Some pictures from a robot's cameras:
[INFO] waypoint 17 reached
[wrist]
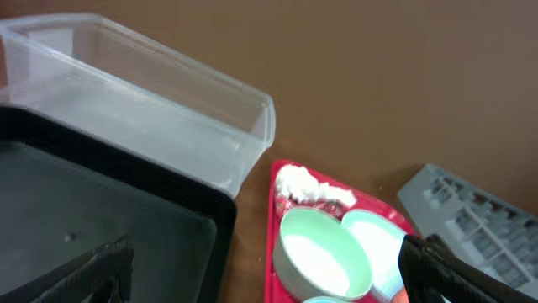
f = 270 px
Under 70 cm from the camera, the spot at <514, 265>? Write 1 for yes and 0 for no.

1

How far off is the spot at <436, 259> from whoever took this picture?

7.5 cm

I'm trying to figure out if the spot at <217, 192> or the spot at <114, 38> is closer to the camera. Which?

The spot at <217, 192>

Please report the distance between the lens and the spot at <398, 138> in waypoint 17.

63.1 cm

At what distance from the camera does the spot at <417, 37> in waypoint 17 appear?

52.6 cm

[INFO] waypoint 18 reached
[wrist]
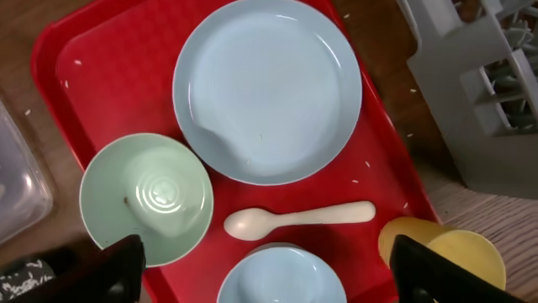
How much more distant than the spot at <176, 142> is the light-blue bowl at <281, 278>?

5.0 cm

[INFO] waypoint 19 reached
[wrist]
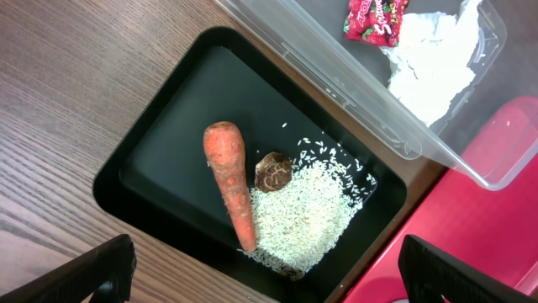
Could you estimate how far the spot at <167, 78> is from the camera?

23.0 cm

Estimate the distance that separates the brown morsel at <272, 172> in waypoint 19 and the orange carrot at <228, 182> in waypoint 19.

4.5 cm

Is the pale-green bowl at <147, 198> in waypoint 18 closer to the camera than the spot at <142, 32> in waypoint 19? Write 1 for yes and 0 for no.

0

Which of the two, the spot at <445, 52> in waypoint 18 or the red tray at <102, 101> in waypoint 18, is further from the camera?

The red tray at <102, 101> in waypoint 18

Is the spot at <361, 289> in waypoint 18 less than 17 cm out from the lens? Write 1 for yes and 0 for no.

0

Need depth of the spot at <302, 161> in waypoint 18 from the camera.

28.0 cm

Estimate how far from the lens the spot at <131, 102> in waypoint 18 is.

28.3 cm

